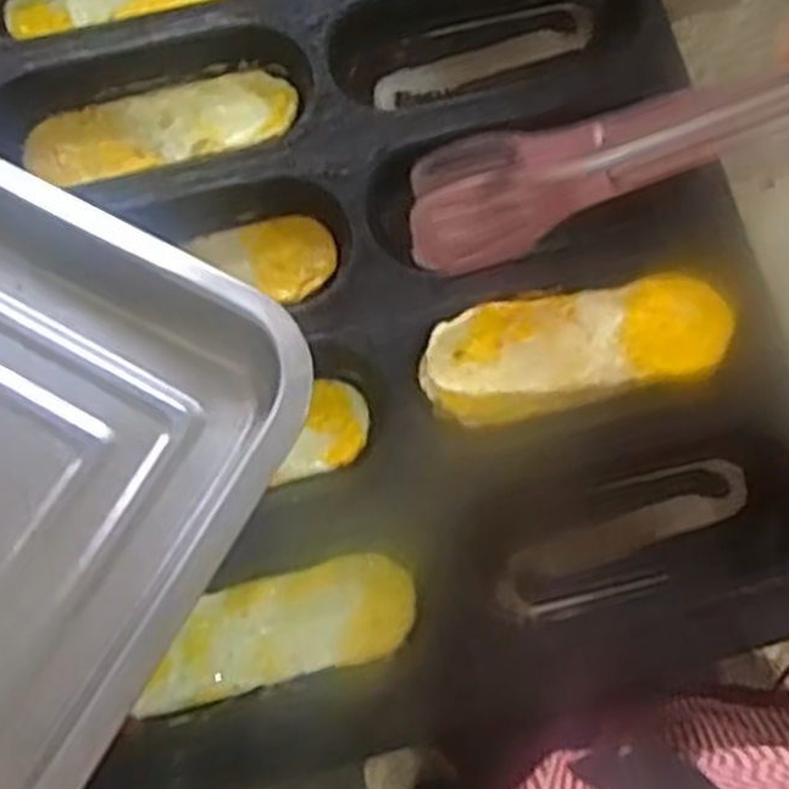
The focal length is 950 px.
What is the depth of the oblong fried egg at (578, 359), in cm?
50.7
